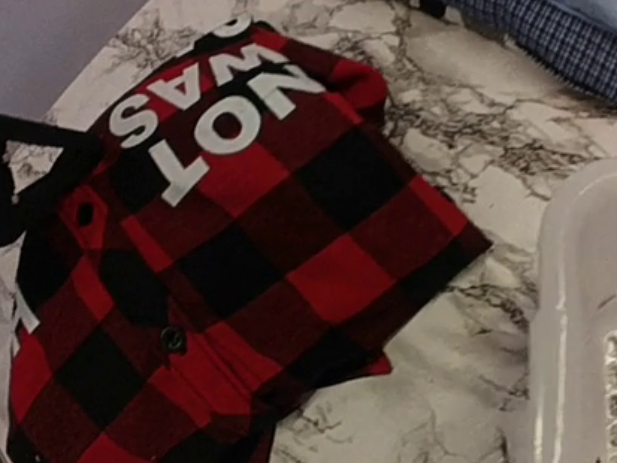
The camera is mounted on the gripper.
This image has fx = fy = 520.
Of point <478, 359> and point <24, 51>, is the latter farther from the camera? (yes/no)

yes

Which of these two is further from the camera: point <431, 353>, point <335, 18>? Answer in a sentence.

Point <335, 18>, it's more distant.

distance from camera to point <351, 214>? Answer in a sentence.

Its depth is about 24.1 centimetres.

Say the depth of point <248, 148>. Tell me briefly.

Roughly 24.4 centimetres.

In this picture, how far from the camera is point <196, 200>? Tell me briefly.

About 24.4 centimetres from the camera.

